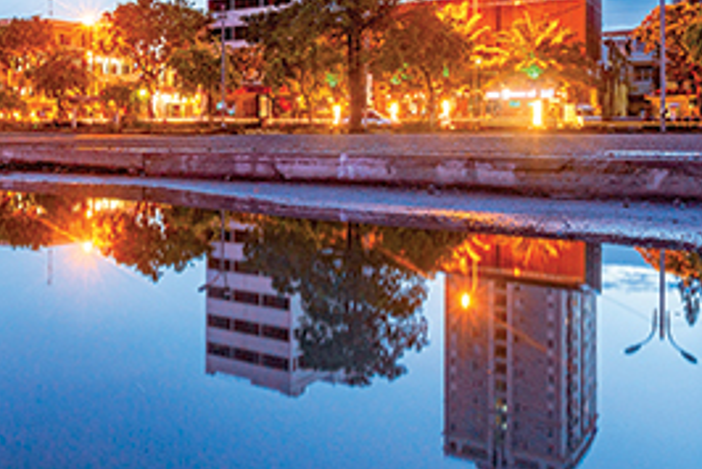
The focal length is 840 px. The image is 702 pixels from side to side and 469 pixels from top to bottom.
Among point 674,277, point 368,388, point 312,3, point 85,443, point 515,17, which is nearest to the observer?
point 85,443

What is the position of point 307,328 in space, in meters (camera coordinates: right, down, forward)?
(-0.35, 0.67, 6.35)

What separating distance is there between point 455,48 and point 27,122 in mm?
37906

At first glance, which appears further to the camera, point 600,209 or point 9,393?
point 600,209

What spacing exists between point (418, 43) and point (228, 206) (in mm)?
26194

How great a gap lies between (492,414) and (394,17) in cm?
3219

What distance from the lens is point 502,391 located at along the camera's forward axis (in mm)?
5063

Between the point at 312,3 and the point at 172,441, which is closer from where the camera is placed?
the point at 172,441

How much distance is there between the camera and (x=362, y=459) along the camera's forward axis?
4011mm

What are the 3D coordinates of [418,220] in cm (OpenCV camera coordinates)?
(92, -26, 1295)

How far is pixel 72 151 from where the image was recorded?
23345 millimetres

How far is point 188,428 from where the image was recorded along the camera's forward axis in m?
4.29

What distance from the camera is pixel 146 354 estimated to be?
5599 mm

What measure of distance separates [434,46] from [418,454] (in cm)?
3883

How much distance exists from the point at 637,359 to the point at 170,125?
145 ft

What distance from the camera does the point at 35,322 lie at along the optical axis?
20.5 ft

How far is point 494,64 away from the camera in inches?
2343

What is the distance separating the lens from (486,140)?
27.8 meters

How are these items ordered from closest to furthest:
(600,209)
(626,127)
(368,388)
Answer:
(368,388) < (600,209) < (626,127)

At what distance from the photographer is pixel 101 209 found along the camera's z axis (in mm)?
14310

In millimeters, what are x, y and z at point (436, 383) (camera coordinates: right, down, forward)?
(451, 833, 5188)

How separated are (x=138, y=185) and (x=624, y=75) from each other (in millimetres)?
71589

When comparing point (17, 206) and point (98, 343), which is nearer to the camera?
point (98, 343)
